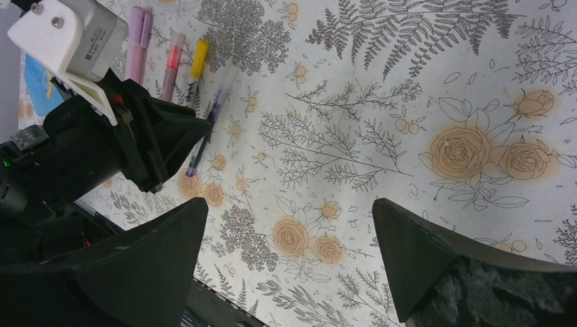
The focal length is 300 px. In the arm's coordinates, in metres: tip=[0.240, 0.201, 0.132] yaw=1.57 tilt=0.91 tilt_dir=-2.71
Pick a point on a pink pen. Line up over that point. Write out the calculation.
Pink pen: pixel (141, 17)
Where the gripper would land: (360, 177)
Offset right in the image: about -0.266 m
Offset up in the image: about 0.185 m
Image right, in the arm's axes = (cos(yaw), sin(yaw)) = (cos(1.57), sin(1.57)) = (0.001, 1.000)
Image up, in the arm's axes = (-sin(yaw), cos(yaw)) = (-1.000, 0.001)
Move = offset right * image right + offset up * image up = -0.266 * (0.001, 1.000) + 0.185 * (-1.000, 0.001) = (-0.185, -0.266) m
New position = tip + move = (0.240, 0.201) + (-0.185, -0.266) = (0.055, -0.065) m
Distance to move = sqrt((-0.185)^2 + (-0.266)^2) = 0.324 m
Lined up to begin with (within 0.02 m)? 0.324 >= 0.02, so no
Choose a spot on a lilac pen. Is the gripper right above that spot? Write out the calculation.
Lilac pen: pixel (227, 83)
Where the gripper would land: (360, 177)
Offset right in the image: about -0.146 m
Offset up in the image: about 0.096 m
Image right, in the arm's axes = (cos(yaw), sin(yaw)) = (cos(1.57), sin(1.57)) = (0.001, 1.000)
Image up, in the arm's axes = (-sin(yaw), cos(yaw)) = (-1.000, 0.001)
Move = offset right * image right + offset up * image up = -0.146 * (0.001, 1.000) + 0.096 * (-1.000, 0.001) = (-0.096, -0.146) m
New position = tip + move = (0.240, 0.201) + (-0.096, -0.146) = (0.144, 0.055) m
Distance to move = sqrt((-0.096)^2 + (-0.146)^2) = 0.175 m
Lined up (within 0.02 m)? 0.175 >= 0.02, so no
